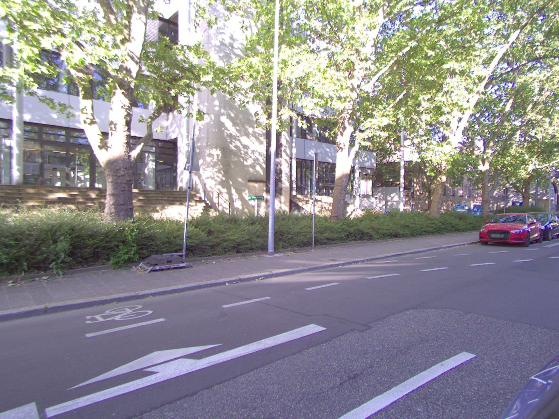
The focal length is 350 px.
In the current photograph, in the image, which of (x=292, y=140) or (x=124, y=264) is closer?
(x=124, y=264)

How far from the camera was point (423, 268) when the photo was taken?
29.6 ft

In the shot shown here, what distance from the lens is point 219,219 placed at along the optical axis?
1105 centimetres

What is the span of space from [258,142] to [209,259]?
1260cm

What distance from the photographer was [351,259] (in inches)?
407

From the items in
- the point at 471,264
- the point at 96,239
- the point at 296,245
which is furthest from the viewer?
the point at 296,245

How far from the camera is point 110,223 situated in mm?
7847

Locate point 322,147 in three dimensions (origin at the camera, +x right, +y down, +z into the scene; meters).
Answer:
(3.89, -5.48, 31.86)

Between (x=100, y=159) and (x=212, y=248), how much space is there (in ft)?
11.9

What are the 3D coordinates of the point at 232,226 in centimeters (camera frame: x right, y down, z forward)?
(-152, 51, 1107)

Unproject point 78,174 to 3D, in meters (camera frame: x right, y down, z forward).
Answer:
(-12.83, -2.14, 21.55)

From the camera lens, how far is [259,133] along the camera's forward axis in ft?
67.7

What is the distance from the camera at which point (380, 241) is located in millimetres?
14708

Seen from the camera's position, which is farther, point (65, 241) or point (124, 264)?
point (124, 264)

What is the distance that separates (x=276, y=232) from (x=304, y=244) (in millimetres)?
1053

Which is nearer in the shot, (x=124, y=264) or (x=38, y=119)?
(x=124, y=264)

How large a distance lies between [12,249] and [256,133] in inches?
610

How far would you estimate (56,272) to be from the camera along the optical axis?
22.4 feet

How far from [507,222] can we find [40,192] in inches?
772

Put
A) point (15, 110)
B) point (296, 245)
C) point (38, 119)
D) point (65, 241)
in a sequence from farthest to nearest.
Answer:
1. point (38, 119)
2. point (15, 110)
3. point (296, 245)
4. point (65, 241)

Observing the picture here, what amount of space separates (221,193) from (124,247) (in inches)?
450

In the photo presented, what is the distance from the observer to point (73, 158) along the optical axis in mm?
18447

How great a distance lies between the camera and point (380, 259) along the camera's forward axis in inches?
428
